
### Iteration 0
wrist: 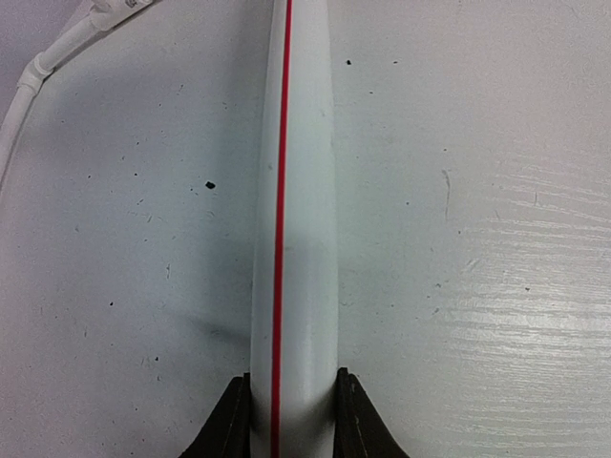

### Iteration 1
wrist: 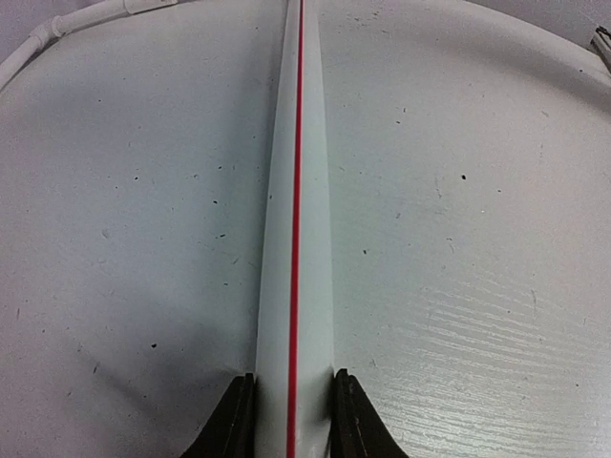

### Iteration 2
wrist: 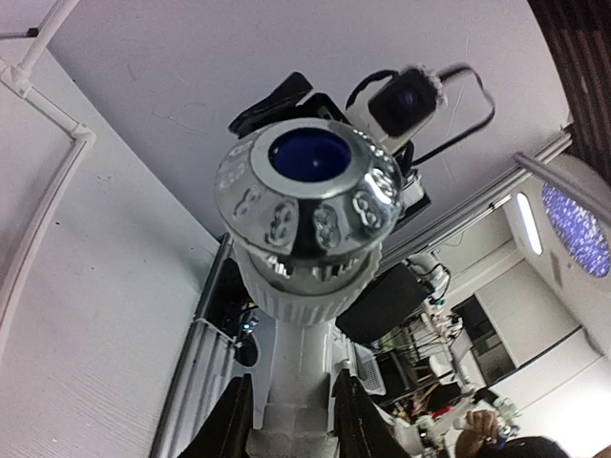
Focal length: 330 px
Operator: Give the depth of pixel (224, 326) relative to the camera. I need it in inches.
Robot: 23.1 inches
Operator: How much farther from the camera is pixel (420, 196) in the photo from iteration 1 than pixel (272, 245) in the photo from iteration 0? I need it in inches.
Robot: 1.8 inches
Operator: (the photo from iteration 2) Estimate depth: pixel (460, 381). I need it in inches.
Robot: 85.1 inches
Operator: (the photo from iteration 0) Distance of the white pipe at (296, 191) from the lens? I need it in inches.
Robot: 3.8 inches
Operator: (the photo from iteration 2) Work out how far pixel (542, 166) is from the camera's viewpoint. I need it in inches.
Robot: 24.3 inches
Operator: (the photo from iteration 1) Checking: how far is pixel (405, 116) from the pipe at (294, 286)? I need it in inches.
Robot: 4.6 inches
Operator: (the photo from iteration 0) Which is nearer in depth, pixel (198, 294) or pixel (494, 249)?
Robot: pixel (494, 249)
